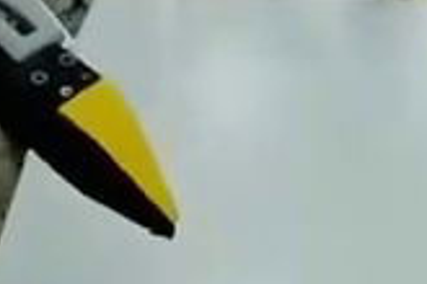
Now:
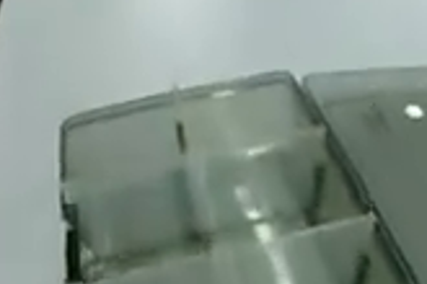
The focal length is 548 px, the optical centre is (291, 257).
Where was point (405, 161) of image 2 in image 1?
out of view
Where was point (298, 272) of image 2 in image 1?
out of view
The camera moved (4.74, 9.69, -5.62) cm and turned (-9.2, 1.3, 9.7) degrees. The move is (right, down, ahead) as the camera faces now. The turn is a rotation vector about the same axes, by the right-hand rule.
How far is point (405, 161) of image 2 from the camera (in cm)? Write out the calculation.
Match in image 1: out of view, so can't triangulate
Depth ≈ 24.8 cm
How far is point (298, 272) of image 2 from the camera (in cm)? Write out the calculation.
Match in image 1: out of view, so can't triangulate
Depth ≈ 20.7 cm
